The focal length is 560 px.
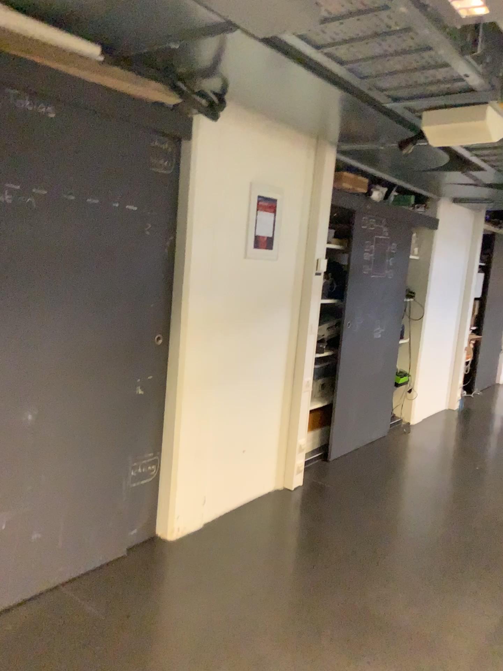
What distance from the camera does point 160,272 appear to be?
8.76ft

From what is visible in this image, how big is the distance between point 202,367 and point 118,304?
631 millimetres

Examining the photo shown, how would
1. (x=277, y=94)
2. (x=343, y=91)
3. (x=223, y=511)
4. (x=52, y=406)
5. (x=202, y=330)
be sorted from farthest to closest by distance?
(x=223, y=511) → (x=202, y=330) → (x=277, y=94) → (x=52, y=406) → (x=343, y=91)

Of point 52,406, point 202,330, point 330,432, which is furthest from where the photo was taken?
point 330,432

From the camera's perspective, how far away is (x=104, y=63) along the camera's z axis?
6.73 feet

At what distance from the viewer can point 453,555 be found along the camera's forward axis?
298 centimetres

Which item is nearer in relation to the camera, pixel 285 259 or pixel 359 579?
pixel 359 579

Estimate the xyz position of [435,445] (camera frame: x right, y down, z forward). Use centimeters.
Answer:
(163, 100, 498)

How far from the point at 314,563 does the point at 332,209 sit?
241cm

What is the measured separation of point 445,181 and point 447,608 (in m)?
2.85

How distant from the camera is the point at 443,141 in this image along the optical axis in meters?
2.30

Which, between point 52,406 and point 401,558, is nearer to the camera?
point 52,406

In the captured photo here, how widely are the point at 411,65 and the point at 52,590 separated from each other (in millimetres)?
2451

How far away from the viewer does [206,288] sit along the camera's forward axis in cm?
286

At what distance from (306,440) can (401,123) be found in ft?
7.92

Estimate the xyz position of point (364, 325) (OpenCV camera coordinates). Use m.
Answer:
(0.89, -0.07, 4.43)

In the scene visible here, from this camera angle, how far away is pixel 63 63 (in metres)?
1.94

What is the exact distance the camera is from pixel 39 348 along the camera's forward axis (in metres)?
2.20

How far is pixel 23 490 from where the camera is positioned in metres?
2.24

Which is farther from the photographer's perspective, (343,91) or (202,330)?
(202,330)

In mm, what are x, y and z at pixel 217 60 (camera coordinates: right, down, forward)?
(-127, -990, 2021)

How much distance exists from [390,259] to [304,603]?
2.79m

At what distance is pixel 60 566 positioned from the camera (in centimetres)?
243
